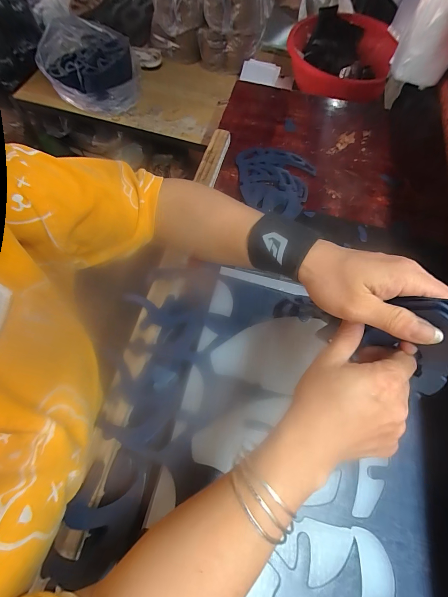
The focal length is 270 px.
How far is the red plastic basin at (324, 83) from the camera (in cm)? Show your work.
Edges: (286, 45), (397, 45)
Actual span ≈ 37.0 cm
Apparent span = 397 - 286 = 111 px
Depth = focal length * actual span / apparent span = 270 * 37.0 / 111 = 90.0 cm
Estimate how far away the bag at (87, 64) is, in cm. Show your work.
Edges: (36, 64), (136, 64)
Actual span ≈ 32.2 cm
Apparent span = 136 - 36 = 100 px
Depth = focal length * actual span / apparent span = 270 * 32.2 / 100 = 86.9 cm
